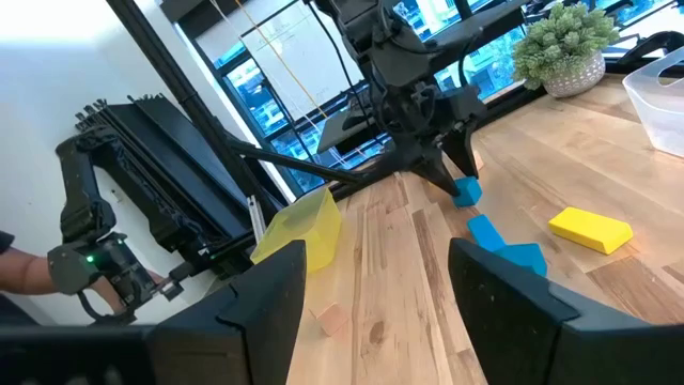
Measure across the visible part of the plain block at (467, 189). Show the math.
Real size ≈ 4.0 cm
Opposite edges: (467, 176), (467, 205)
Apparent size = 205 - 176 = 29 px
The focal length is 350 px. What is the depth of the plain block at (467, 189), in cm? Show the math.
Distance from the camera = focal length · real size / apparent size = 350 · 4.0 / 29 = 48.3 cm
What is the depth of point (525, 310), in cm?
6.7
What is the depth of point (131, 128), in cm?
261.8
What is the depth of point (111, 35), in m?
2.878
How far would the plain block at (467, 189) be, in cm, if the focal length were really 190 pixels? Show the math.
Distance from the camera = focal length · real size / apparent size = 190 · 4.0 / 29 = 26.2 cm
